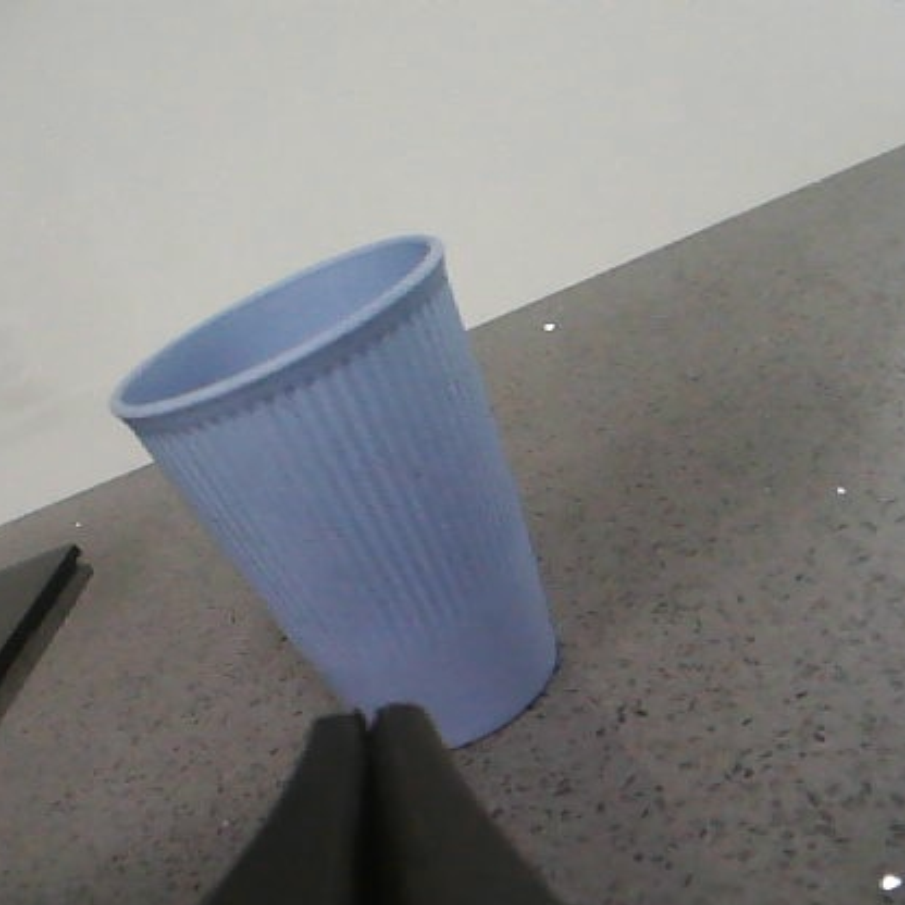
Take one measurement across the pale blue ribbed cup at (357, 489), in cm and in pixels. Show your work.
True size ≈ 12.6 cm
Endpoints: (259, 292), (480, 734)
Apparent size = √((480 − 259)² + (734 − 292)²) = 494 px
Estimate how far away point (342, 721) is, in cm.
10.4
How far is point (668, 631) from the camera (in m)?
0.260
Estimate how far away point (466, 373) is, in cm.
23.2
